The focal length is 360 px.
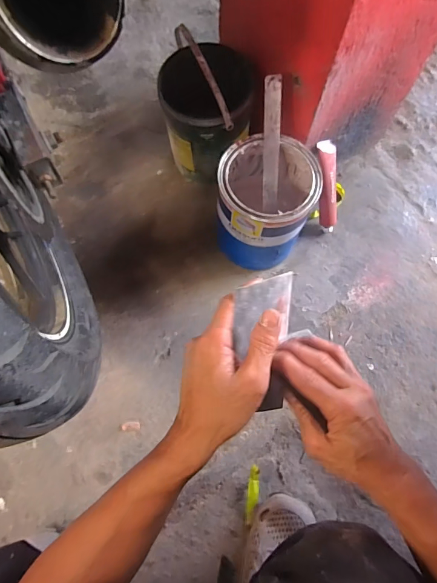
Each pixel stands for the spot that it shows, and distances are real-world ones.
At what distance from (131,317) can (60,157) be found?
1.410 ft

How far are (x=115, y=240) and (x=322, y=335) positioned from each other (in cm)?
47.2

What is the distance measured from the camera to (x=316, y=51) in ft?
1.709

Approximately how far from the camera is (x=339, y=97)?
593mm

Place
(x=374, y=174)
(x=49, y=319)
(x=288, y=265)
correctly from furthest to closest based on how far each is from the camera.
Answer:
(x=374, y=174)
(x=288, y=265)
(x=49, y=319)

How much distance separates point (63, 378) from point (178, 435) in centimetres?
11.6

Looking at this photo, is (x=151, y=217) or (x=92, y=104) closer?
(x=151, y=217)

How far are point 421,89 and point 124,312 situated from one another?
3.083 feet

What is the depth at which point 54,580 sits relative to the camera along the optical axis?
0.960 ft

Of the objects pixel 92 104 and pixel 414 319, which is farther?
pixel 92 104

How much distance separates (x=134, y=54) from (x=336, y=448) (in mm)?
1022

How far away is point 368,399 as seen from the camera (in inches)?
12.54

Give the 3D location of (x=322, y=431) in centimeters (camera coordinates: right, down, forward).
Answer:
(9.0, 12.2, 31.8)

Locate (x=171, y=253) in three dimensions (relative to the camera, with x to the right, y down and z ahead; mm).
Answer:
(-99, -80, 770)

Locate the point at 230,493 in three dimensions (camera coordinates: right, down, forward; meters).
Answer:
(0.021, 0.356, 0.644)

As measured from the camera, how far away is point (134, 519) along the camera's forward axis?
0.297 meters

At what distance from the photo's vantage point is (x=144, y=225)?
794 mm

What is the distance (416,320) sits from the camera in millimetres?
726

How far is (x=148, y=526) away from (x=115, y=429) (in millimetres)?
385

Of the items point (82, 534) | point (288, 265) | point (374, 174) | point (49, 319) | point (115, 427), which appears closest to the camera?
point (82, 534)

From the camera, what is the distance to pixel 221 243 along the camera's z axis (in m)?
0.755

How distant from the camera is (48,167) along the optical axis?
42.2cm

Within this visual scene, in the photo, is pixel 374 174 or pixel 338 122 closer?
pixel 338 122
